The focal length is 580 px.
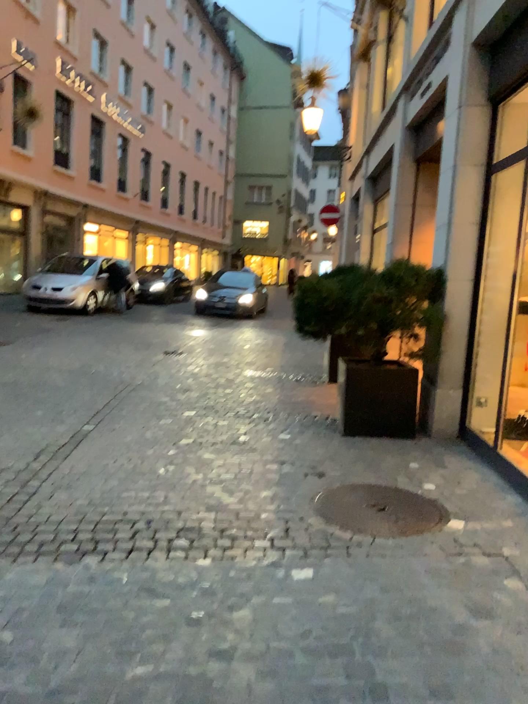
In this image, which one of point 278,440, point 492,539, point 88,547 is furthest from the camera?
point 278,440

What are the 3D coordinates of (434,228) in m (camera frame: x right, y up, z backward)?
(1.40, 0.94, -4.75)

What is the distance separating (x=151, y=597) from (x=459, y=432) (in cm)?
322

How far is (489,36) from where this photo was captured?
164 inches

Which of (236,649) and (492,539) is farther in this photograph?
(492,539)

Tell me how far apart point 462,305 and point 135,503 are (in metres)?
2.95

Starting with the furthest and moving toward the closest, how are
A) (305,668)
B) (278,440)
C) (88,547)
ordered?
(278,440) → (88,547) → (305,668)

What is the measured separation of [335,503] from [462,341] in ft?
6.55

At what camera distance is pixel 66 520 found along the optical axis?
3076mm

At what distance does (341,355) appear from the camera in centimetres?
483

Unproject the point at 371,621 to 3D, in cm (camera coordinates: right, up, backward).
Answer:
(42, -106, -224)

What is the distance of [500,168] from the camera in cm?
443

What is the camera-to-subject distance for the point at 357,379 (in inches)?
189

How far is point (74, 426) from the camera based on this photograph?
4855 millimetres

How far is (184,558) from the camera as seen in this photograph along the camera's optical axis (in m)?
2.69

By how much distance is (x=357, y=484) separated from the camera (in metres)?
3.77

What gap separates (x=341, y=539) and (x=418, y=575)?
456 mm

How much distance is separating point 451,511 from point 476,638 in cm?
123

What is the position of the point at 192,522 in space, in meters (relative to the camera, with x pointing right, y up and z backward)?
(-0.37, -0.94, -3.09)

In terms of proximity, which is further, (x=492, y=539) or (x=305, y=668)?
(x=492, y=539)

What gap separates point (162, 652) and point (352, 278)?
3.39 m

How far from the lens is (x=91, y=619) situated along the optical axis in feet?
7.17
